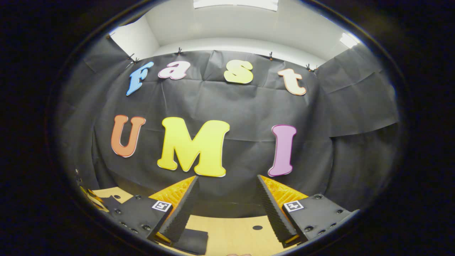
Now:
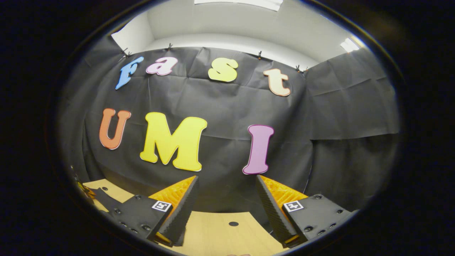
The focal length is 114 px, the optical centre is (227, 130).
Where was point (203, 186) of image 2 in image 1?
[229, 191]
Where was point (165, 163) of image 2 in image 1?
[185, 169]
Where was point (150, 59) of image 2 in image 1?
[161, 64]
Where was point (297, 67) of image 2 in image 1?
[307, 66]
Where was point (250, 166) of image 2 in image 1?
[275, 168]
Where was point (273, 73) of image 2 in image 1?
[287, 73]
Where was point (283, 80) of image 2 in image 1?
[297, 79]
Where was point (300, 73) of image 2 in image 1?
[311, 71]
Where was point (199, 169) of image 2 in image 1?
[223, 174]
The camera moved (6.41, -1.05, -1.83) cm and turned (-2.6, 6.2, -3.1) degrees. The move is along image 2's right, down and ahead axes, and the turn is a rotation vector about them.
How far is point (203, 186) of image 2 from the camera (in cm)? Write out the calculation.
Match in image 1: (229, 191)
Lens distortion: too large to triangulate
Depth: about 63.1 cm
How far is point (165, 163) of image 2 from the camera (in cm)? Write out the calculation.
Match in image 1: (185, 169)
Lens distortion: too large to triangulate
Depth: about 59.6 cm
